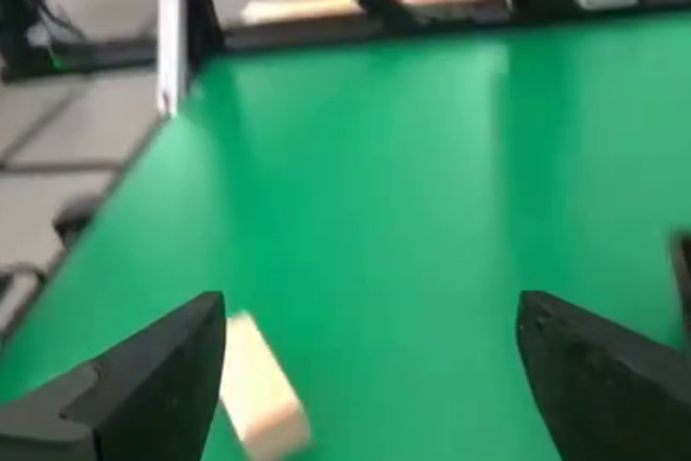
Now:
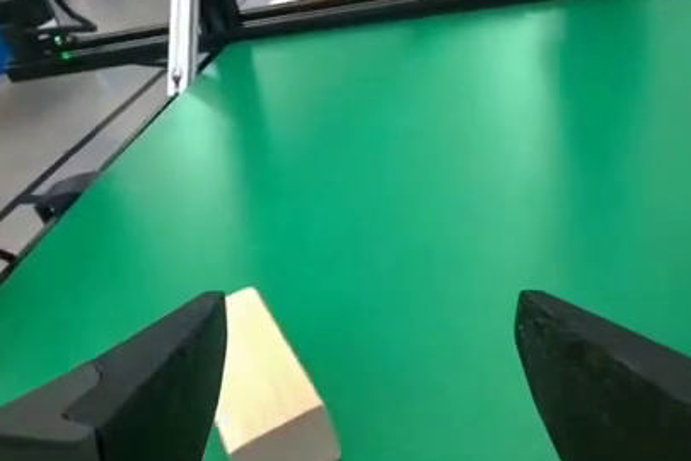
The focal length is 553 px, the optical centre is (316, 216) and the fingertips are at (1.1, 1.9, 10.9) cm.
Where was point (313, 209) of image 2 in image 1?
[289, 229]
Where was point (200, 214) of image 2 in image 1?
[194, 229]
